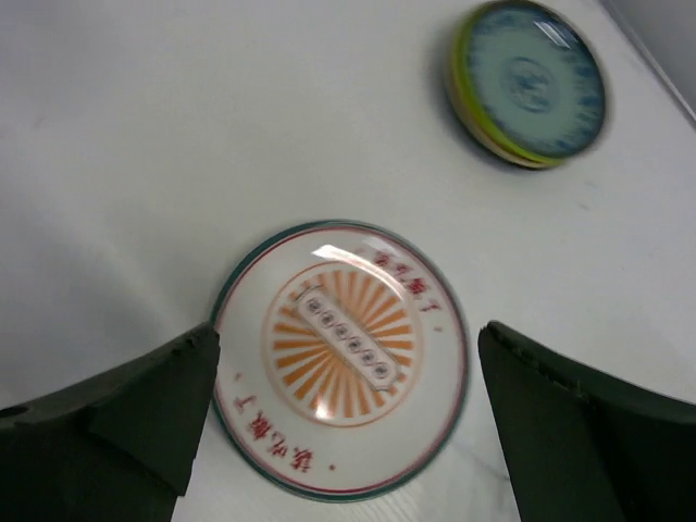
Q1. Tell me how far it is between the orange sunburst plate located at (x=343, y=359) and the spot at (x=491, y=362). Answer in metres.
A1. roughly 0.165 m

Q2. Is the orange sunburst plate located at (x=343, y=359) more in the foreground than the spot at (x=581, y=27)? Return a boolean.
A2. True

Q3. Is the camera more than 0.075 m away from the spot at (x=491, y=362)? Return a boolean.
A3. True

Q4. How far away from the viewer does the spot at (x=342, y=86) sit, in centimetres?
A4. Roughly 33.3 cm from the viewpoint.

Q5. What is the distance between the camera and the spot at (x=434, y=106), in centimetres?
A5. Close to 35.9 cm.

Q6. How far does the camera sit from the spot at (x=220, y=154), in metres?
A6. 0.290 m, roughly.

